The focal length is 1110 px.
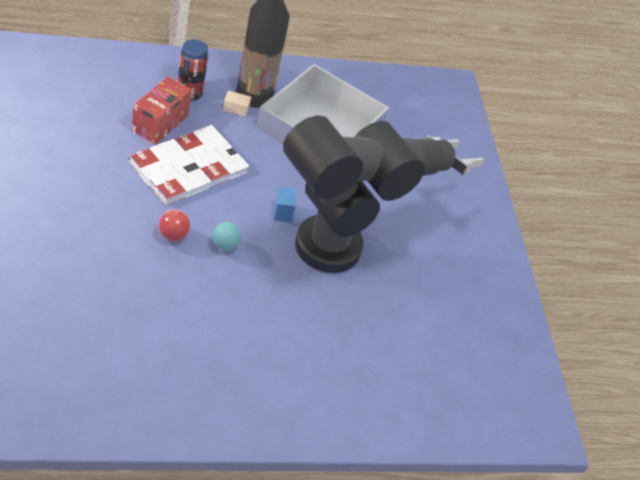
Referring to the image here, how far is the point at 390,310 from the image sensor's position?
220.2cm

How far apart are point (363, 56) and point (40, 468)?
8.811 ft

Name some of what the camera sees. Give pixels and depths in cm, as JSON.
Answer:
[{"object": "book", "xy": [188, 164], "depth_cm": 234.2}, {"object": "box", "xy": [161, 110], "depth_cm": 234.8}]

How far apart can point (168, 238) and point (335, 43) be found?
2.22 meters

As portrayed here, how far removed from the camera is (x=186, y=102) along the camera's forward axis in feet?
7.95

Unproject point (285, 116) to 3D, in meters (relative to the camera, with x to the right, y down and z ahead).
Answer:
(-0.079, -0.282, 2.525)

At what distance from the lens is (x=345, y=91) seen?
8.402ft

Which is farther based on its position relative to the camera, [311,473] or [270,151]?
[311,473]

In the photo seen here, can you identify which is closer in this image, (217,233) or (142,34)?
(217,233)

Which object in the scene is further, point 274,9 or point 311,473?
point 311,473

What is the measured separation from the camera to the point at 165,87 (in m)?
2.40

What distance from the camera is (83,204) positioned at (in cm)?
223.8

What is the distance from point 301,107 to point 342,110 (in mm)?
97

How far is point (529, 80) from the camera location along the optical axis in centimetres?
432.7

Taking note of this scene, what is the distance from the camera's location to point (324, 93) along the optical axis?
260.2cm

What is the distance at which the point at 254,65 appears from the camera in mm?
2442

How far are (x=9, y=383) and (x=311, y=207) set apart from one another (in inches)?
29.30

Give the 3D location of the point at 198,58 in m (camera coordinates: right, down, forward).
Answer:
(-0.265, -0.396, 2.413)
